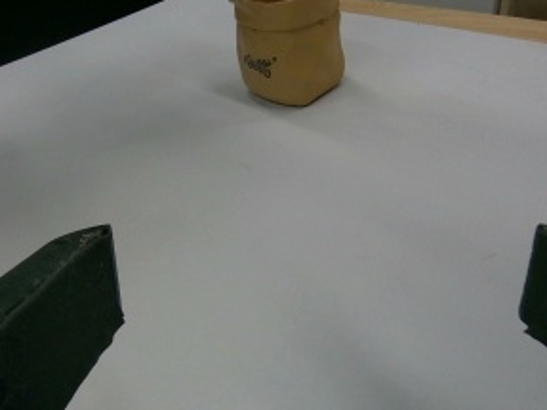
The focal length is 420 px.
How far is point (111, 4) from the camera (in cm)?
65.5
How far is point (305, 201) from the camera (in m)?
0.234
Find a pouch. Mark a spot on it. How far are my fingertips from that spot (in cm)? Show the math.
Where the fingertips would meet: at (314, 235), depth ≈ 11.2 cm
Pouch: at (288, 48), depth ≈ 28.4 cm
Ahead = object depth - fingertip depth = 28.4 - 11.2 = 17.2 cm
Right of the fingertips ≈ -0.4 cm
Down from the fingertips ≈ -11.8 cm
Total distance = √(ahead² + right² + down²) = √(17.2² + (-0.4)² + (-11.8)²) = 20.9 cm
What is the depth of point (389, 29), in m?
0.398
